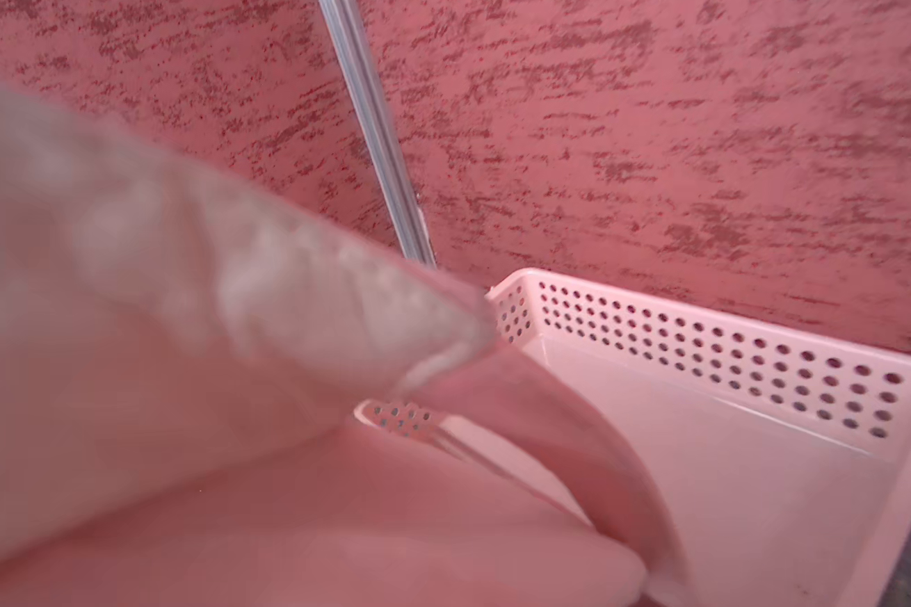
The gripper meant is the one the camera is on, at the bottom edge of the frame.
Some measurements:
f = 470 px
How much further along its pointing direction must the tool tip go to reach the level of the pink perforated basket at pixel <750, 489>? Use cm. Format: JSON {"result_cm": 19.5}
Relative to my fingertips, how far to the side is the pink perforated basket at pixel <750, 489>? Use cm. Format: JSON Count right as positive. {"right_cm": 25.6}
